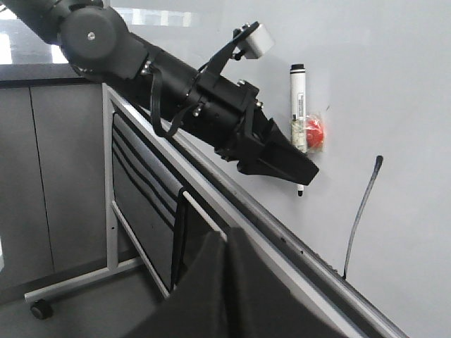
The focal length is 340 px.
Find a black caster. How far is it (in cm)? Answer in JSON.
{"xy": [41, 309], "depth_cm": 115.3}
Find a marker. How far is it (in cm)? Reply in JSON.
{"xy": [298, 70], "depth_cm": 35.6}
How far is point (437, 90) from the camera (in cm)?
25.5
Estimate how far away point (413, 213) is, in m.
0.288
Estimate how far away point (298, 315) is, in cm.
6.7
